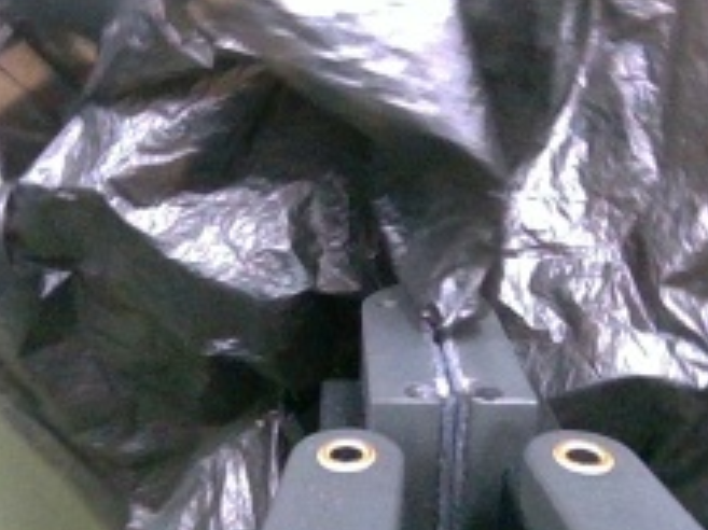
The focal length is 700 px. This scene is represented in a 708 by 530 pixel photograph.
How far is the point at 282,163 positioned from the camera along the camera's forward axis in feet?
0.431

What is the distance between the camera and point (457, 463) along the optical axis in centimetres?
8.4

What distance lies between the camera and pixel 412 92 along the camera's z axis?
0.097 m

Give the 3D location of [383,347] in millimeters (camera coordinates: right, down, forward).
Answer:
(4, 11, 95)

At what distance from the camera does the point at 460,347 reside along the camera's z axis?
9.5cm

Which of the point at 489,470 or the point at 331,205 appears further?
the point at 331,205

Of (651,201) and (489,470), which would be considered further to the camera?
(651,201)

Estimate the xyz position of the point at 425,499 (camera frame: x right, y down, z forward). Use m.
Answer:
(0.009, 0.029, 0.085)

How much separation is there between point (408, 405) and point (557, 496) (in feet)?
0.068

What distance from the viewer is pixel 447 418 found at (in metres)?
0.084

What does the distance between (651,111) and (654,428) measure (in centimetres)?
6.4

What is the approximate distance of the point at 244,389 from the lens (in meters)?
0.146

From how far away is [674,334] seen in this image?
125 millimetres

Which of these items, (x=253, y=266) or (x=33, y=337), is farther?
(x=33, y=337)

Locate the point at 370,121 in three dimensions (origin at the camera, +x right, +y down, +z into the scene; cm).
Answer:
(0.2, -2.0, 9.9)

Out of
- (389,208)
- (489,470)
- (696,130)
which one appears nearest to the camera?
(489,470)

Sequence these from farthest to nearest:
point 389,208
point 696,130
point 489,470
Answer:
point 696,130
point 389,208
point 489,470

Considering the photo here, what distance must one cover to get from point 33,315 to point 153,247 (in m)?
0.040

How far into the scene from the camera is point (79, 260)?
13.0cm

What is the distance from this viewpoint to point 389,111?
9.7cm

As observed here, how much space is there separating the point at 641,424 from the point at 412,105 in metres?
0.073

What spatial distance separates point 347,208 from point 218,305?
30mm

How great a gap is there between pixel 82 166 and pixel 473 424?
7.7 centimetres
